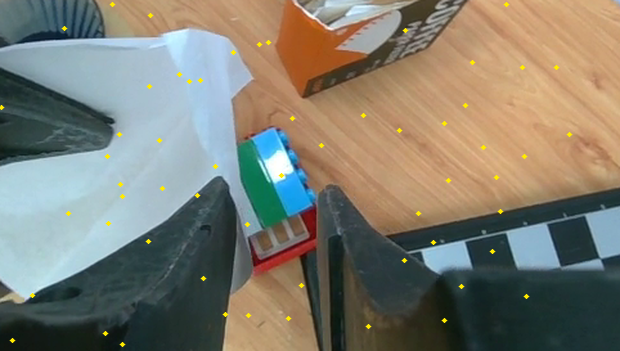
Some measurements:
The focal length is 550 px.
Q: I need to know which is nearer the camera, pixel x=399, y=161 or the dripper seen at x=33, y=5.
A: the dripper seen at x=33, y=5
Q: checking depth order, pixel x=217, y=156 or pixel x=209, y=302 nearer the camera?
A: pixel x=209, y=302
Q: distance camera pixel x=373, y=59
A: approx. 18.0 inches
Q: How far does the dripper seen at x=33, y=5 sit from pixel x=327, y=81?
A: approx. 9.1 inches
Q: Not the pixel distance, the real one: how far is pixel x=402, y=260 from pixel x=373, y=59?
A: approx. 15.1 inches
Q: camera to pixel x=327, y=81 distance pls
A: approx. 18.1 inches
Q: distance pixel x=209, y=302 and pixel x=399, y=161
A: approx. 15.1 inches
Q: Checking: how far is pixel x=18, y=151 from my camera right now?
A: approx. 6.0 inches
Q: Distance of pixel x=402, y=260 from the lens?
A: approx. 3.6 inches
